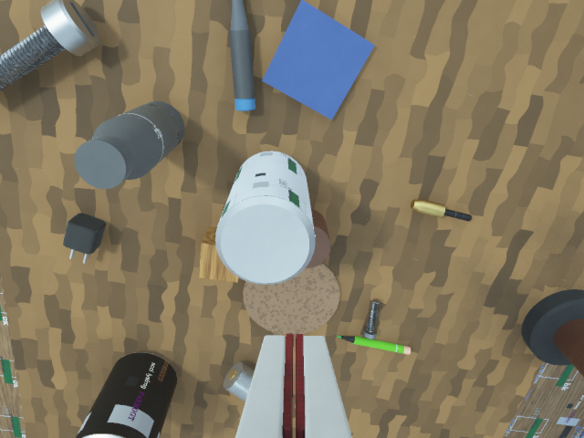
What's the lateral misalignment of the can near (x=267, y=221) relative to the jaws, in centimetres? 1.8 to the left
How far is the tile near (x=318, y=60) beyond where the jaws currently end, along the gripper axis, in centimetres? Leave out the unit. 25.9
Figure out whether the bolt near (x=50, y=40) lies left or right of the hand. left
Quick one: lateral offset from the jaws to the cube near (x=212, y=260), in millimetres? 76 to the left
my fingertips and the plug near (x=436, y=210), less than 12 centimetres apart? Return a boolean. False
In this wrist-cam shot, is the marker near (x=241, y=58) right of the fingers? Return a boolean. False
